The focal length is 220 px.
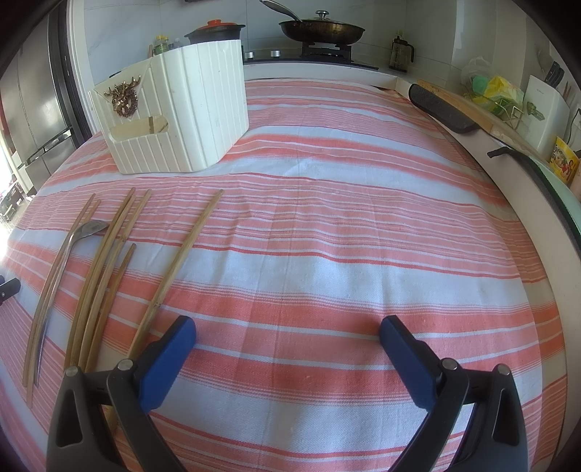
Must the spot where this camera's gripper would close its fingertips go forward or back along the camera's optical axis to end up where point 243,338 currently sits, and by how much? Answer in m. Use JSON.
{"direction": "back", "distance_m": 0.022}

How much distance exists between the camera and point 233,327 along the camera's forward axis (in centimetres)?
11.0

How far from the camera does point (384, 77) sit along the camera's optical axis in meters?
0.439

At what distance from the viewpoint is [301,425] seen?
0.259ft

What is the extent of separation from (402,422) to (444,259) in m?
0.112

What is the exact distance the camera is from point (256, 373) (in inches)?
3.78

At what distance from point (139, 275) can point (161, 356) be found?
3.24 inches

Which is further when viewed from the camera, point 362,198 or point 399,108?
point 399,108

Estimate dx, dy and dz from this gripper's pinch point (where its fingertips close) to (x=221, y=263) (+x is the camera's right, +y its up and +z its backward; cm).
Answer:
(-4.2, 2.9, -0.6)

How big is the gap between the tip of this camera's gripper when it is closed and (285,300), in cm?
1.4

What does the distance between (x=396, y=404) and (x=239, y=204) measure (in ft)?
0.545

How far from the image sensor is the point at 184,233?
0.492 ft

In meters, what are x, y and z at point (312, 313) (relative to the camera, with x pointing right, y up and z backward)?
(0.014, -0.033, -0.114)

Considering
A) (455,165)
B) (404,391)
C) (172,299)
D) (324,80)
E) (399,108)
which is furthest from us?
(324,80)

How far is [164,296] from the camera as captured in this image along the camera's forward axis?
12.0 centimetres

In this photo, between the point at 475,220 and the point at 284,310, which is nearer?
the point at 284,310

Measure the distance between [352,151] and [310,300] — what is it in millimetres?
168

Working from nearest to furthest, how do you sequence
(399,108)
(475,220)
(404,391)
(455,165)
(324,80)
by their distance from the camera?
(404,391)
(475,220)
(455,165)
(399,108)
(324,80)

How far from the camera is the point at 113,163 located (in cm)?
23.5

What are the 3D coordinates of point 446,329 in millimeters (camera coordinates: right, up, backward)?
(95, -46, -102)

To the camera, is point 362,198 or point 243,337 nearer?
point 243,337

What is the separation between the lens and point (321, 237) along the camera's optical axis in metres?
0.144

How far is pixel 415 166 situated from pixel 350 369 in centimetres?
21.2

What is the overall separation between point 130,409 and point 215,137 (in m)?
0.215

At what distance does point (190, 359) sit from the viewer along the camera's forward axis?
0.099m

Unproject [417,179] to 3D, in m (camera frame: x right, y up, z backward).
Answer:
(0.129, 0.070, -0.185)

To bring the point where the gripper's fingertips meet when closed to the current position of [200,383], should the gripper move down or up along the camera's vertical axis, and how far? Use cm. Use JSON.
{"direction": "down", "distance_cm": 3.0}
